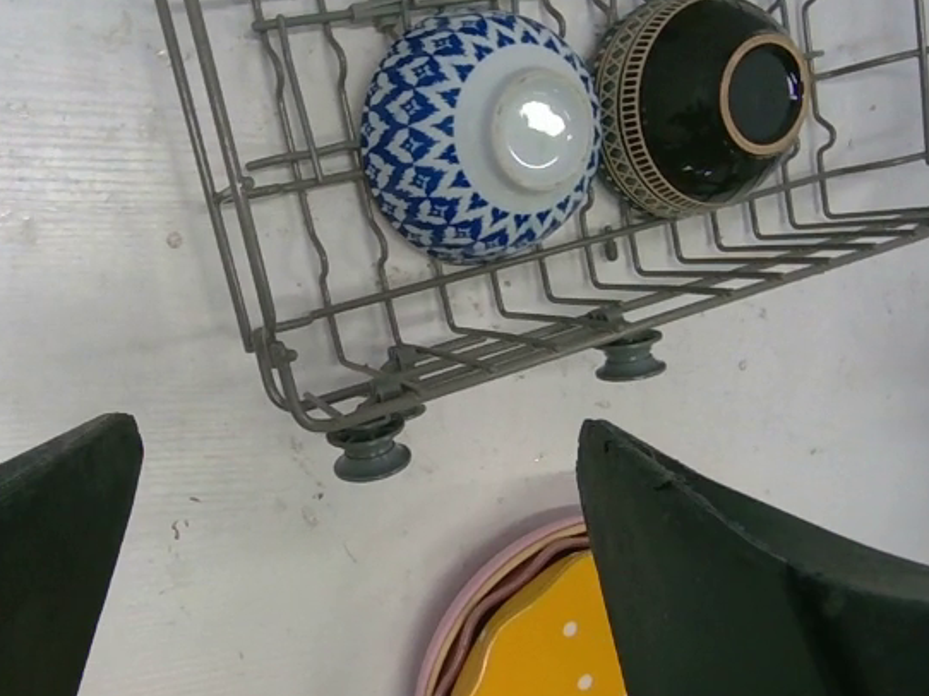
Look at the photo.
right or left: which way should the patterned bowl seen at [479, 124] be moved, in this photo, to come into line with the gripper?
left

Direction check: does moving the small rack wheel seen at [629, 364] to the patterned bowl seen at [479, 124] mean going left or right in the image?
left

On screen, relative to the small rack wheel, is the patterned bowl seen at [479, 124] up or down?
up

